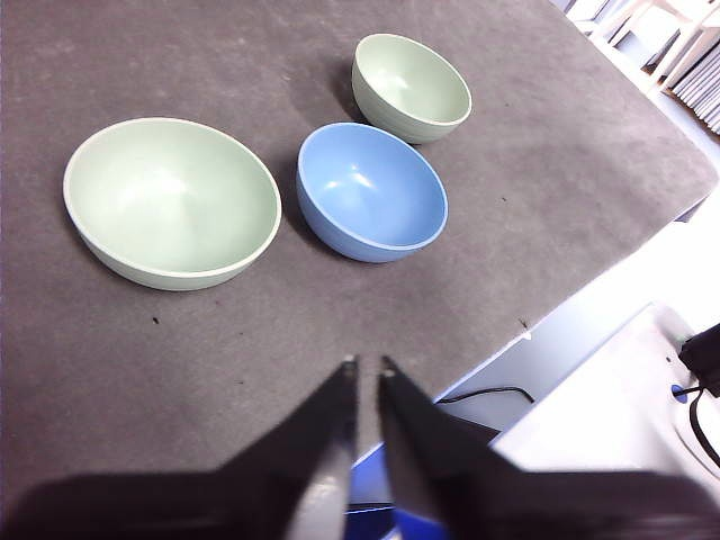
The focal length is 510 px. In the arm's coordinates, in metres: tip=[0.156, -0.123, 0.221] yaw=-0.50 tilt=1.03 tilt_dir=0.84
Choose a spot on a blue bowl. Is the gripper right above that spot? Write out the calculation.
Blue bowl: at (371, 191)
Going straight down, the gripper lands at: (232, 529)
Gap right in the picture ≈ 0.086 m
Gap up in the picture ≈ 0.298 m
Picture right, in the arm's axes = (cos(yaw), sin(yaw)) = (cos(-0.50), sin(-0.50)) = (0.878, -0.479)
Picture up, in the arm's axes = (-sin(yaw), cos(yaw)) = (0.479, 0.878)
Move = gap right * picture right + gap up * picture up = 0.086 * (0.878, -0.479) + 0.298 * (0.479, 0.878) = (0.218, 0.220) m
New position = tip + move = (0.156, -0.123) + (0.218, 0.220) = (0.374, 0.097) m
Length of the move = sqrt(0.218^2 + 0.220^2) = 0.310 m
Lined up (within 0.02 m)? 0.310 >= 0.02, so no
